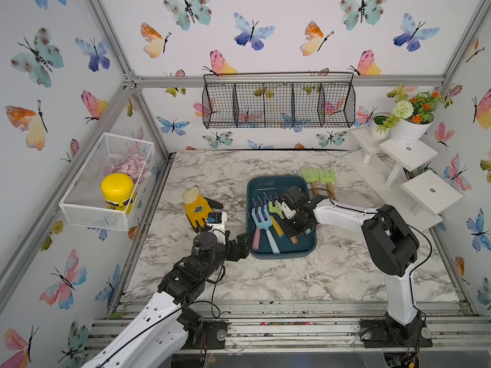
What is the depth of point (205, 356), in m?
0.716
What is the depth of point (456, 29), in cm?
83.5
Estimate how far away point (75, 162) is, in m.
0.671
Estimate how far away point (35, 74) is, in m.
0.612
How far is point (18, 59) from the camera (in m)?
0.574
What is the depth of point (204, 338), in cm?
74.2
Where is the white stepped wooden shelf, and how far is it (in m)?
(417, 198), 0.882 m
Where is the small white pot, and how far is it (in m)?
(376, 119), 1.043 m
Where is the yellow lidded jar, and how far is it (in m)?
(117, 187), 0.645 m
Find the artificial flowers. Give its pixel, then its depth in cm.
(420, 109), 84.3 cm
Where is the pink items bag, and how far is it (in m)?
(136, 166), 0.705 m
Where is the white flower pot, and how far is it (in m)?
(407, 132), 0.894 m
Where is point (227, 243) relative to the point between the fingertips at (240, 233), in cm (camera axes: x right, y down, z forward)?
-2.1, 0.7, -10.5
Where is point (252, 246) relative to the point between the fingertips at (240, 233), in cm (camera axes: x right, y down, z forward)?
2.9, 7.3, 11.0
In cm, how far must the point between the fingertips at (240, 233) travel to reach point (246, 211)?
16.1
